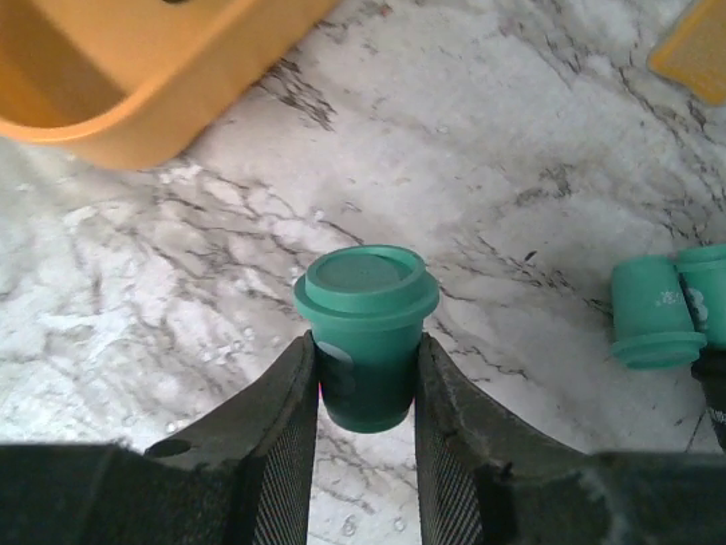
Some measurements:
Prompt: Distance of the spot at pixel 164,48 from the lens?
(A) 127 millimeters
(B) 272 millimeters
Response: B

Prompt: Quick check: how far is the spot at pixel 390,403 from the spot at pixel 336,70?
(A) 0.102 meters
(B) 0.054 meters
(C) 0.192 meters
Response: C

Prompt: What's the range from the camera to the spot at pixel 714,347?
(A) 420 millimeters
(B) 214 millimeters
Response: B

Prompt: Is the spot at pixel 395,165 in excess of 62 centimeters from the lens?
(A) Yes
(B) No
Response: B

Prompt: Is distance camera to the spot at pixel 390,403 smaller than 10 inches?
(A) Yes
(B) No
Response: A

